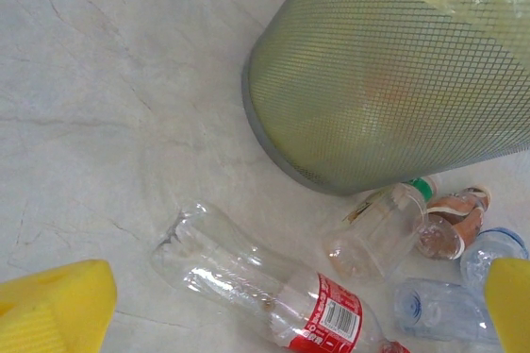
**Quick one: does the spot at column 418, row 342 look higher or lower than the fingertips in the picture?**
Lower.

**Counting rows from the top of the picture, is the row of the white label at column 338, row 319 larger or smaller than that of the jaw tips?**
Larger.

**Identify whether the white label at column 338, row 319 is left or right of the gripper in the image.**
Right.

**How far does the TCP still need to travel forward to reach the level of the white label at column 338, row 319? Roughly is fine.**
12 cm.

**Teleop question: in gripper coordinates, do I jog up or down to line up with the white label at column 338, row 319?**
Down.

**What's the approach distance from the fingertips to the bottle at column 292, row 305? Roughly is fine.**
13 cm.

